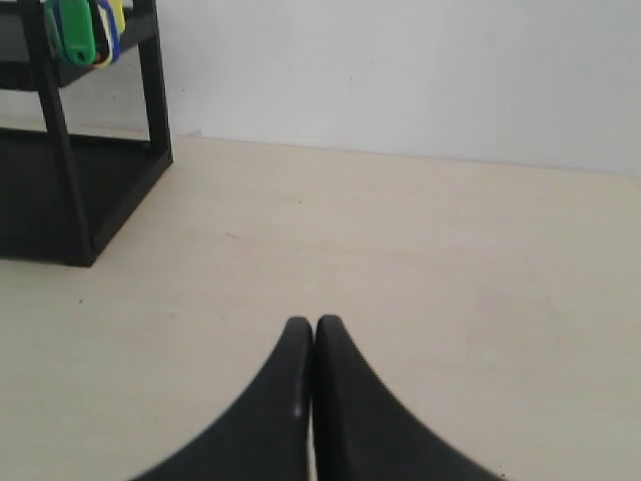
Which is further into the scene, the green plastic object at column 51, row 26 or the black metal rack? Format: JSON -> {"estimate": "black metal rack"}
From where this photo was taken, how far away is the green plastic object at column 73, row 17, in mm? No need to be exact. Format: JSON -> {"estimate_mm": 332}
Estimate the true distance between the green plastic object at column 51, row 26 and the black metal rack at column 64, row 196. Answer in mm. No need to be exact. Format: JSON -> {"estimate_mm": 133}
